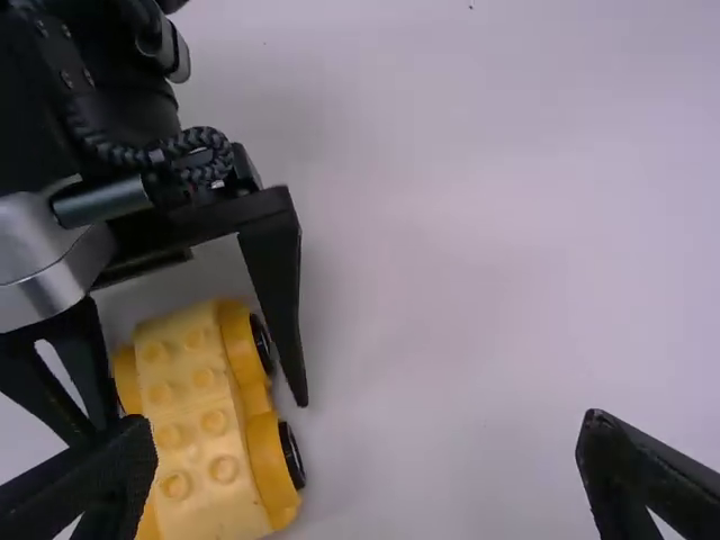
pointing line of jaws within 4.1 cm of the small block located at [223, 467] No.
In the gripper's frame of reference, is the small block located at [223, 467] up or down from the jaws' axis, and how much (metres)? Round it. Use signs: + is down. 0.05
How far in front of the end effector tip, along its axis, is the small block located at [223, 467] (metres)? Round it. 0.03
